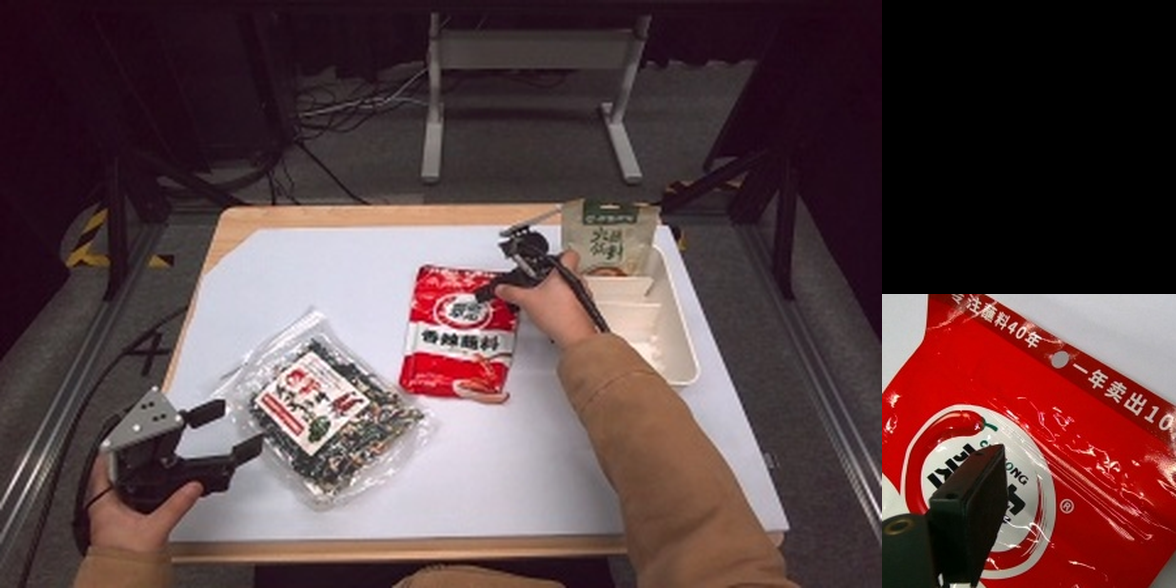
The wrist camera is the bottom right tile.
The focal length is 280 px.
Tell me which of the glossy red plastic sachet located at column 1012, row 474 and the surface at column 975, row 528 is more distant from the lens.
The glossy red plastic sachet located at column 1012, row 474
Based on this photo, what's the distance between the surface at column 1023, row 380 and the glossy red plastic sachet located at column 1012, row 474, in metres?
0.041m
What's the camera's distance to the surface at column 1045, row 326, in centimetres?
15.2cm
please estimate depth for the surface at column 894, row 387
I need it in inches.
6.3in
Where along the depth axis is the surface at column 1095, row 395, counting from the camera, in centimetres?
11.0cm
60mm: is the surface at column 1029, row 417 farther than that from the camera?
Yes
